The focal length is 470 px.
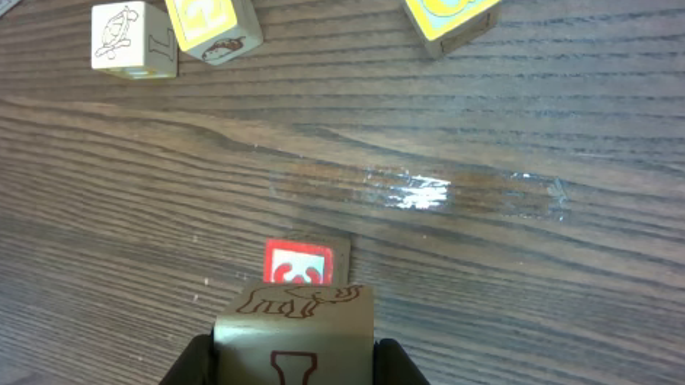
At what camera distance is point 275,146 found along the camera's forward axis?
22.9 cm

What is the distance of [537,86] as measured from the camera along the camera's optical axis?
20.0 cm

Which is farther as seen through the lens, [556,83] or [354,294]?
[556,83]

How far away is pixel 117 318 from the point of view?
254 mm

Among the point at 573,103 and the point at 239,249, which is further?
the point at 239,249

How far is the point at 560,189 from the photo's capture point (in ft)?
0.651

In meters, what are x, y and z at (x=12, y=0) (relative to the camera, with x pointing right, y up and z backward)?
(-0.192, 0.112, -0.260)

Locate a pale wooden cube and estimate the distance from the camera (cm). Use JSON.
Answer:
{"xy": [293, 359], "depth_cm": 8.3}

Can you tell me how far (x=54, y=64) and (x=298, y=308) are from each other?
0.250 m

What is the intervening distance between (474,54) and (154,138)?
0.538 ft

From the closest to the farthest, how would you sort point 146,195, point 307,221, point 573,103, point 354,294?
point 354,294 < point 573,103 < point 307,221 < point 146,195

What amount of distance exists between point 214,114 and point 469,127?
0.405 ft

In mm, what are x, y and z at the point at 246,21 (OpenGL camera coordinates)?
(-44, 78, -211)

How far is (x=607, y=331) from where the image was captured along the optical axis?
19.6 cm

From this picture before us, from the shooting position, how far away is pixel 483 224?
8.12 inches

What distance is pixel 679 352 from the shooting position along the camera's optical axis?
19.0 cm

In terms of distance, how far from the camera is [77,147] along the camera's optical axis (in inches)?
10.14

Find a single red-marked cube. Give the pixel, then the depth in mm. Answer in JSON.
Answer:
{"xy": [297, 265], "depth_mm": 191}

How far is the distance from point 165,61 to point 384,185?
0.409 feet
